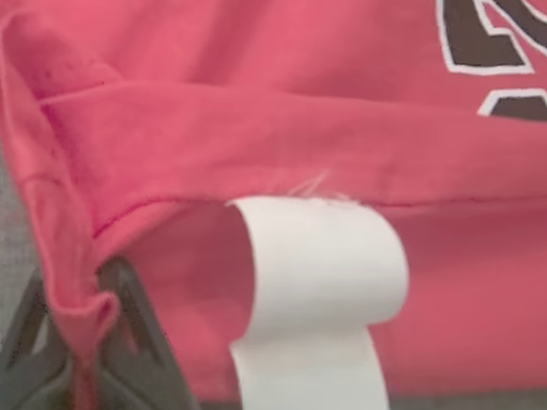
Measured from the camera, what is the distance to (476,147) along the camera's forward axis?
143 mm

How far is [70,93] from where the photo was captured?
0.110m

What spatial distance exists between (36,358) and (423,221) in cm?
8.6

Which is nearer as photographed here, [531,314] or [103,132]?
[103,132]

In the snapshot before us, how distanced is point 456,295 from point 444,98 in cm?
5.4

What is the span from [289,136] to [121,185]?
34mm

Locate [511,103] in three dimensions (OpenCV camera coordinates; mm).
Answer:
(57, -25, 176)

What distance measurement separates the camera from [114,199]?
0.105 metres

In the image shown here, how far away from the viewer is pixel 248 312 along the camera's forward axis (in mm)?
106

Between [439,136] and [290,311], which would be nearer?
[290,311]

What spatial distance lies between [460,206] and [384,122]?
0.075 feet

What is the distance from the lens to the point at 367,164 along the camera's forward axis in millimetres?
128

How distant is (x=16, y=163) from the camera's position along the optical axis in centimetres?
9.6

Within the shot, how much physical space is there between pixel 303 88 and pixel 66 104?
5.7 centimetres

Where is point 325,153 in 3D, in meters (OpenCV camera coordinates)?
(0.009, -0.010, 0.124)

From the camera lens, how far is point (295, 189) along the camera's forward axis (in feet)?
0.387

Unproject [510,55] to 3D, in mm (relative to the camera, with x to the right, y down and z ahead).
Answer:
(60, -40, 187)

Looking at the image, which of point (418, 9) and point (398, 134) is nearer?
point (398, 134)

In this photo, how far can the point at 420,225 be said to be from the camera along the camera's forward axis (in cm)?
13.5

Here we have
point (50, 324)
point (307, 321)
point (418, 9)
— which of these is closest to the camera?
point (50, 324)

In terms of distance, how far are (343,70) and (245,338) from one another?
0.077 meters

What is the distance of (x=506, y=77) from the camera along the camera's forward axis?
0.594 feet

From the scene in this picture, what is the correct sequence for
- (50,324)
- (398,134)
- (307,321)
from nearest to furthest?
(50,324), (307,321), (398,134)
